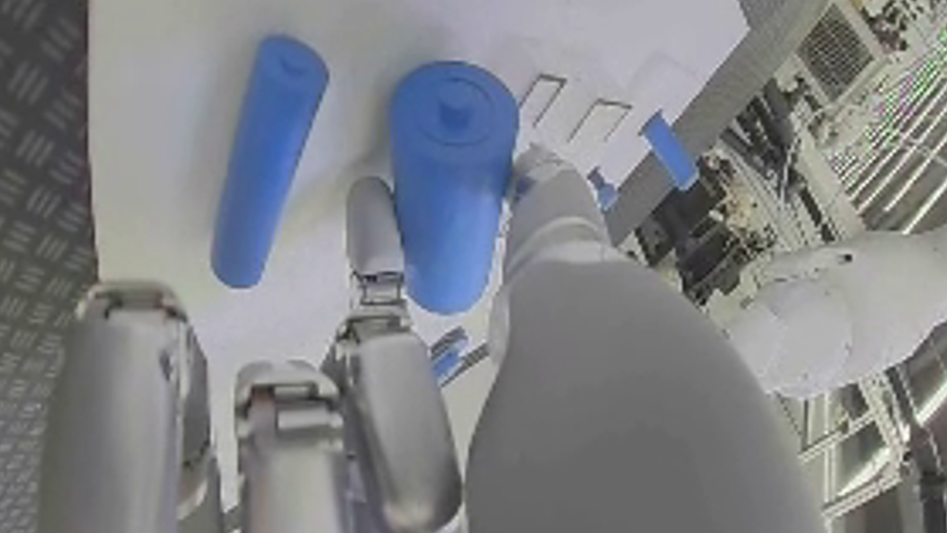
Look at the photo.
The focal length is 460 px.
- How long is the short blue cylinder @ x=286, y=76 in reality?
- around 4.8 centimetres
